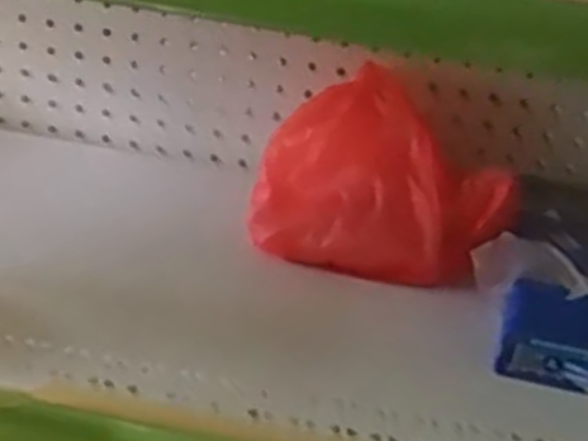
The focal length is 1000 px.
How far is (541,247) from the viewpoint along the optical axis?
72.1 cm

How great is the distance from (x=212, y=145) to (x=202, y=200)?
0.057 meters

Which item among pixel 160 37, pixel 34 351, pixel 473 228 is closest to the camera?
pixel 34 351

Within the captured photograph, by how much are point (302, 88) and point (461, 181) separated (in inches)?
7.09

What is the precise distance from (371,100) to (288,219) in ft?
0.373

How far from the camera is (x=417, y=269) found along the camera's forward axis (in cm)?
75.4

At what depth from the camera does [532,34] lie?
464 mm

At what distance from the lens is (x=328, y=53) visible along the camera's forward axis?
2.736ft

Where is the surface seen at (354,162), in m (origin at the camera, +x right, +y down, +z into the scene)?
(0.046, -0.044, 0.771)

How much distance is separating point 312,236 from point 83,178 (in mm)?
291

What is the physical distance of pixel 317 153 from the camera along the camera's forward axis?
0.785m

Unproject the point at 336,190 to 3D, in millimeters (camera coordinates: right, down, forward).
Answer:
(32, -22, 761)

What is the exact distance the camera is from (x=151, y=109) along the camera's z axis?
88.2 cm

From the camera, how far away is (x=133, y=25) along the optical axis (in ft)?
2.755

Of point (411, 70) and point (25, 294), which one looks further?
point (411, 70)

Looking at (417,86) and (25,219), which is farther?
(25,219)

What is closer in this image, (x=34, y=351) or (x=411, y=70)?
(x=34, y=351)

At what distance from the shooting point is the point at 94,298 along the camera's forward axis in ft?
2.225

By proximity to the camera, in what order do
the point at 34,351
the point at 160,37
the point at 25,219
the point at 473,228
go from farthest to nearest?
the point at 25,219 → the point at 160,37 → the point at 473,228 → the point at 34,351

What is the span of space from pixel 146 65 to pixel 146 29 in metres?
0.032

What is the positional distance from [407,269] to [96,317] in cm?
23.8

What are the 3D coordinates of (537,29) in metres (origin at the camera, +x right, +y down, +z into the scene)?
(0.110, -0.086, 0.459)

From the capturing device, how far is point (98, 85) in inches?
34.89
